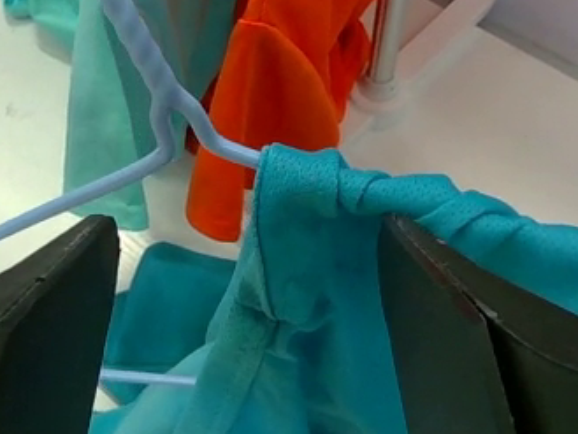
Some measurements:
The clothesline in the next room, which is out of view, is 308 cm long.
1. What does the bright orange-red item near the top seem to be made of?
It seems to be made of soft fabric.
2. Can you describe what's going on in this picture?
Several pieces of cloth in teal, pale green and orange-red hang or lie around a pale surface. A teal piece is draped over a light-coloured coated rod in the middle. Dark gripper fingers reach in from the lower left and lower right.
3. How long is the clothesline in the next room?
308 cm
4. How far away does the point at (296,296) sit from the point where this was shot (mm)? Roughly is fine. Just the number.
174
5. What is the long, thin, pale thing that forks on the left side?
A coated wire or rod
